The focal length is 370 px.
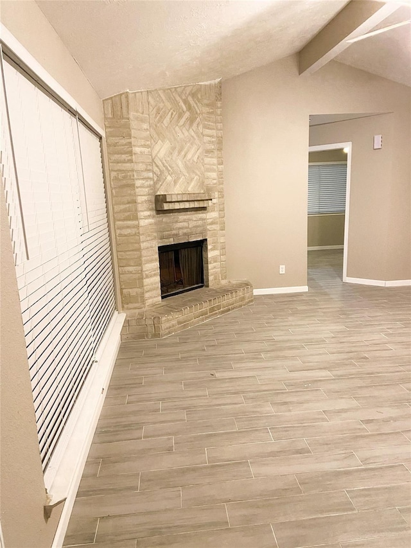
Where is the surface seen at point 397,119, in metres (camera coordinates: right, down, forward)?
(2.63, -2.11, 5.08)

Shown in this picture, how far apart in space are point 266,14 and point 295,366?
3010mm

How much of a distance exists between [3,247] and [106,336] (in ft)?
7.13

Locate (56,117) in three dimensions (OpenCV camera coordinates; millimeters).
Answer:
(-853, -899, 2125)

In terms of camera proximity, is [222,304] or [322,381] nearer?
[322,381]

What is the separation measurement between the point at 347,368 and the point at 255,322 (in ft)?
4.37

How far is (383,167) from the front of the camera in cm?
523

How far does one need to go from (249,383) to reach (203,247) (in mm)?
2370

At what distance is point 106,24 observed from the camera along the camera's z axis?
7.41ft

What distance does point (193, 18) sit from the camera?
2.70m

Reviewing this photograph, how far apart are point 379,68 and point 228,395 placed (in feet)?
14.9

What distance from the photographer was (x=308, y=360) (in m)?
3.22

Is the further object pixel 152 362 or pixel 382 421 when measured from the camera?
pixel 152 362

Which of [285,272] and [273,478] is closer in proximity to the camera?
[273,478]

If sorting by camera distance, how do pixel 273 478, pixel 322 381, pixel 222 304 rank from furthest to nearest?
pixel 222 304
pixel 322 381
pixel 273 478

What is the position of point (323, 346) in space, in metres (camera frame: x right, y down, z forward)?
(1.12, 0.68, 3.49)

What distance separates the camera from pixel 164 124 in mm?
4168

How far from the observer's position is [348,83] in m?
4.92

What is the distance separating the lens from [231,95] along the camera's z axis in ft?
15.8

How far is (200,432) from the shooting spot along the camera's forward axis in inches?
90.8

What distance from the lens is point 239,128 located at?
492 cm

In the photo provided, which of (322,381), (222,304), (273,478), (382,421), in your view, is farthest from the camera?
(222,304)

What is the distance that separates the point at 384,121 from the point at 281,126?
1.48 m
